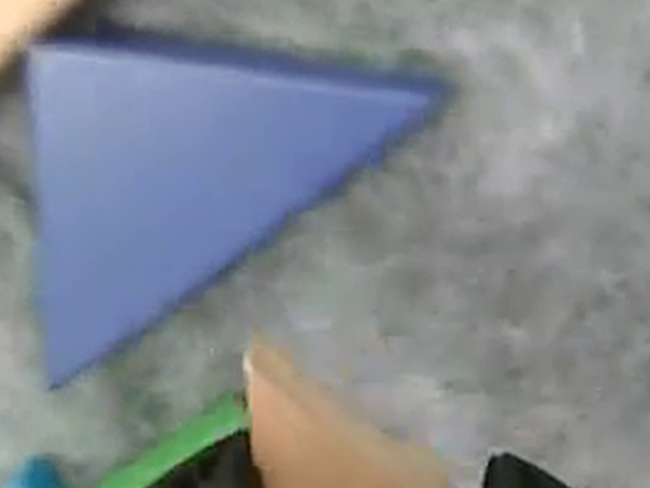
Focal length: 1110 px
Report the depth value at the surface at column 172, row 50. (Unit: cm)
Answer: 13 cm.
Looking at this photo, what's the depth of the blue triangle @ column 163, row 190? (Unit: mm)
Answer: 138 mm.
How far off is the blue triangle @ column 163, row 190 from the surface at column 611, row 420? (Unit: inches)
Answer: 3 in.
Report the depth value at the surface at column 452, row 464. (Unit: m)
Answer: 0.16 m.
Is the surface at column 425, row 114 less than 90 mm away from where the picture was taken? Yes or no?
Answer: No.
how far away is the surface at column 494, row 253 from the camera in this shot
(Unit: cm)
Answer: 15 cm.
